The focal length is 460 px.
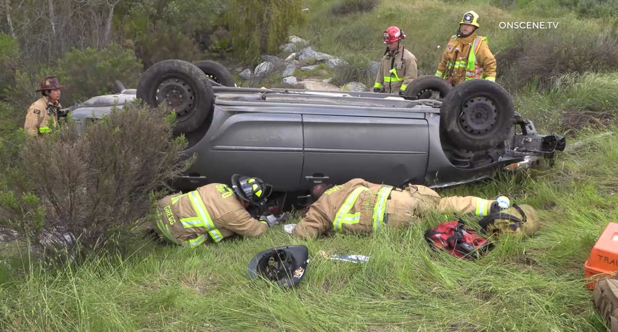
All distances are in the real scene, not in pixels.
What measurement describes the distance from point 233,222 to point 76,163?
1319 mm

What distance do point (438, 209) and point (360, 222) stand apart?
2.28 feet

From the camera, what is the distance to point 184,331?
2.47m

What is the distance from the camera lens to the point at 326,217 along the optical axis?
12.6 feet

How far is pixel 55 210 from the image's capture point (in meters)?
2.98

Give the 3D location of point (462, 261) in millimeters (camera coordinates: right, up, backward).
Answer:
(1067, -664, -3170)

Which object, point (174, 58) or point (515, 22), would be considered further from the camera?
point (515, 22)

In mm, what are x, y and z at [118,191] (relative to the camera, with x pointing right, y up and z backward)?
(-1347, -179, -3223)

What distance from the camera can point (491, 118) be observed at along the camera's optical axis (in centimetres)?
437

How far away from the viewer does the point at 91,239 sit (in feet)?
10.1

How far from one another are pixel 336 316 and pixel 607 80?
6.32 m

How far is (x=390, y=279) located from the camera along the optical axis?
2.94 meters

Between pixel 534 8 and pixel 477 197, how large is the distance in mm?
16635

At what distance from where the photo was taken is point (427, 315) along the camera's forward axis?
8.53 feet

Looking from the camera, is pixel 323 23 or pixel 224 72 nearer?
pixel 224 72

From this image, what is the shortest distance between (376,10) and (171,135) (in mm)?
18469

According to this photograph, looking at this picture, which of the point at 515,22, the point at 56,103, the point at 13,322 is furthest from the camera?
the point at 515,22

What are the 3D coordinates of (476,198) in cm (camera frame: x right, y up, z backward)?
(145, -28, -396)

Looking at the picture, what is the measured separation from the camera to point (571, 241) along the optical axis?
3215mm

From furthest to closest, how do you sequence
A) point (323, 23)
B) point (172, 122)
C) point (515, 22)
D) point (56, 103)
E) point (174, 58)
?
1. point (323, 23)
2. point (515, 22)
3. point (174, 58)
4. point (56, 103)
5. point (172, 122)

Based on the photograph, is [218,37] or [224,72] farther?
[218,37]

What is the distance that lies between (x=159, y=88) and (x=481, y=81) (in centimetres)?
299

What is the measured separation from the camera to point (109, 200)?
3.15m
